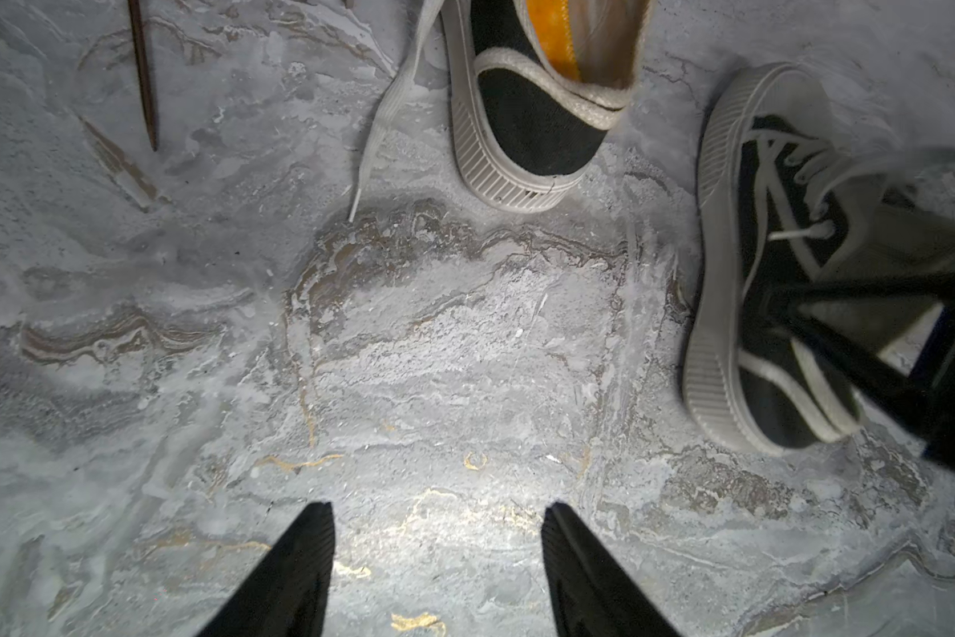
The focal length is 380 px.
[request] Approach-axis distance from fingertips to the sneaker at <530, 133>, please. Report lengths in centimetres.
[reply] 14.1 centimetres
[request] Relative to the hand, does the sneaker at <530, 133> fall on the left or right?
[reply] Right
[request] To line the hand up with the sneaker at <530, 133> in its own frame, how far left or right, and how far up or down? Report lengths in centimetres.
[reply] Right: 4.4 centimetres / up: 7.6 centimetres
